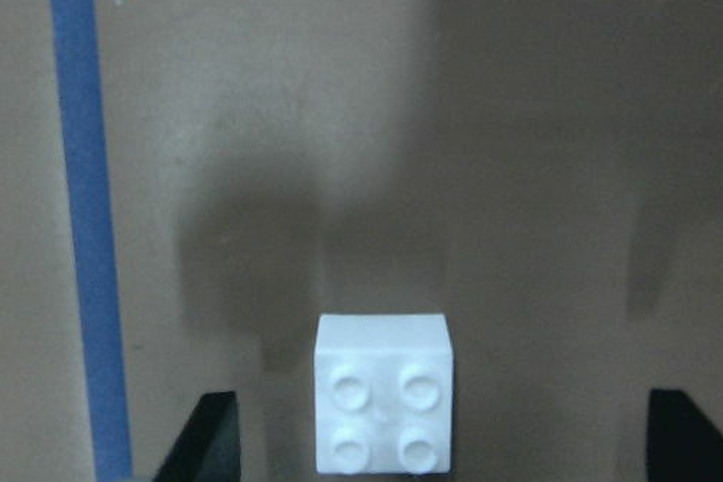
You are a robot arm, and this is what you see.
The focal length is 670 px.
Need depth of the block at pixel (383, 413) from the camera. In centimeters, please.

16.3 centimeters

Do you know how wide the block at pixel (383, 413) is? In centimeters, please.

3.3 centimeters

